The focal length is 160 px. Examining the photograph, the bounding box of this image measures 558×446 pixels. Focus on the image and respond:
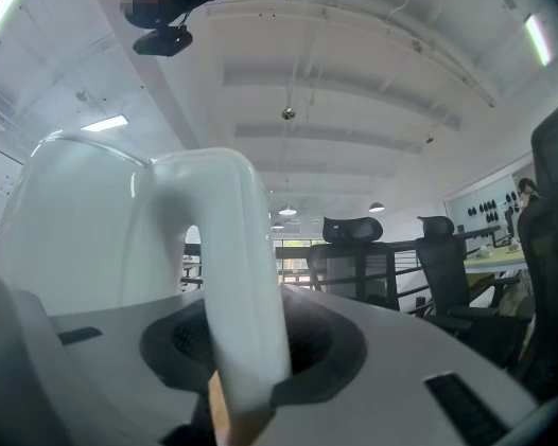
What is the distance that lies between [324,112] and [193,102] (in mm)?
2666

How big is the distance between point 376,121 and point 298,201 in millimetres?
3970

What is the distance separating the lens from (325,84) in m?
2.061

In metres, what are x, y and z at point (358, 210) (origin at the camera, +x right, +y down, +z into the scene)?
(3.290, -0.478, 6.381)

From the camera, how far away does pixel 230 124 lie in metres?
3.013

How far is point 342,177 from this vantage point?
5.136 metres

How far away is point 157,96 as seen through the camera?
2.808 feet

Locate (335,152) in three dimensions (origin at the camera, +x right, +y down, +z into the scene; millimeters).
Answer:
(1602, -1916, 4063)

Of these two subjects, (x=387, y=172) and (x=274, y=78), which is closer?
(x=274, y=78)

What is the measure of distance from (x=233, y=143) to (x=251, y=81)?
1.768 metres

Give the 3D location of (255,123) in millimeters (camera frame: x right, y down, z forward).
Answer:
(-493, -2212, 3106)

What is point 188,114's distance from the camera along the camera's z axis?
1.191m

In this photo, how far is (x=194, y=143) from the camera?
1528mm

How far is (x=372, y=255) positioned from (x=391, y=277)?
162mm

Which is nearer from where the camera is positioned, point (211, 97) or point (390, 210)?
point (211, 97)

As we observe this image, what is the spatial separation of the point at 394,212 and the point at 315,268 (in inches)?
225.55

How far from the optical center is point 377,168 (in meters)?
4.837

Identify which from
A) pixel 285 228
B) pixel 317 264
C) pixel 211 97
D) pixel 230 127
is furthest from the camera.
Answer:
pixel 285 228

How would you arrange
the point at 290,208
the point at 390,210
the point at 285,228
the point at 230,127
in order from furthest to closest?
1. the point at 285,228
2. the point at 390,210
3. the point at 290,208
4. the point at 230,127

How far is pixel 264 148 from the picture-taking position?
392.1 centimetres

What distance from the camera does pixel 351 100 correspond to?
8.139 feet

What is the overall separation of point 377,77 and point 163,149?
4977 millimetres

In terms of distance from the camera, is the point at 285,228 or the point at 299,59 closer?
the point at 299,59
